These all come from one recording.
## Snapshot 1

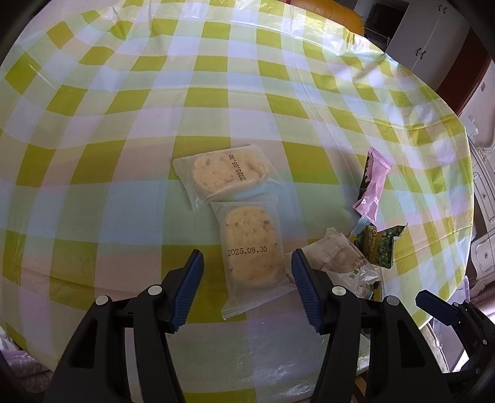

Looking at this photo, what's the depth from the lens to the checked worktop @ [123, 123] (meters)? 0.174
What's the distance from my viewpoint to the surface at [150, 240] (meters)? 0.126
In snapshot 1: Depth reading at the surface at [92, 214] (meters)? 0.122
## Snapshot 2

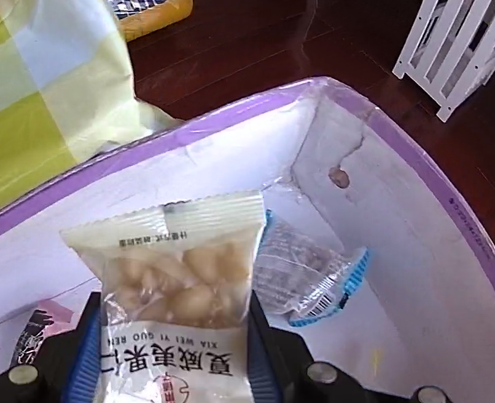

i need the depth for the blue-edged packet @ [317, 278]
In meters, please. 0.234
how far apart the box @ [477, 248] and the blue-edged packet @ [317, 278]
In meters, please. 0.102
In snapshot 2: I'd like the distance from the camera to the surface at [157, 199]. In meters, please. 0.223
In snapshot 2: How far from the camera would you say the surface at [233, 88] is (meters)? 0.973
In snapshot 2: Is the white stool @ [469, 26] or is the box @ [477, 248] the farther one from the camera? white stool
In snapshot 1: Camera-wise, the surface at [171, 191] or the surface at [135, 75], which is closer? surface at [171, 191]
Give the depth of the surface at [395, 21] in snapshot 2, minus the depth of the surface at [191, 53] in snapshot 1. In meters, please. 0.968
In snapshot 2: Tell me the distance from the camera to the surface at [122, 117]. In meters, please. 0.164
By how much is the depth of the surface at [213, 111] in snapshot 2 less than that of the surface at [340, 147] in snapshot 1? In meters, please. 0.035
